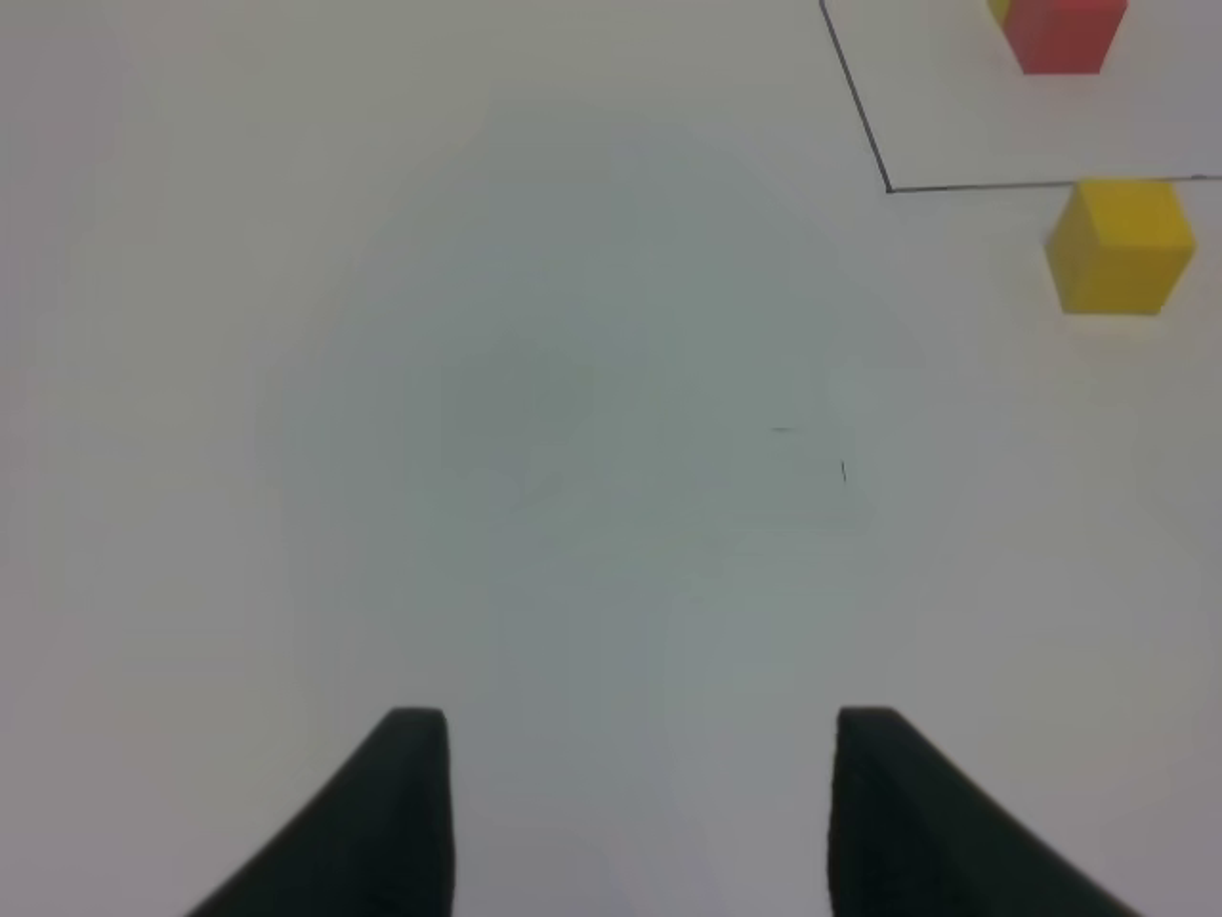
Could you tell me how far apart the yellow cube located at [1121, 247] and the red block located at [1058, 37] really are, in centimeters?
Just about 15.6 centimeters.
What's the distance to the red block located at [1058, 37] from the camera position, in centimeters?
Roughly 49.7 centimeters.
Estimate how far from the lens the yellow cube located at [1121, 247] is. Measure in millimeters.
Maybe 387 millimeters.
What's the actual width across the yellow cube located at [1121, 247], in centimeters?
My estimate is 5.1 centimeters.
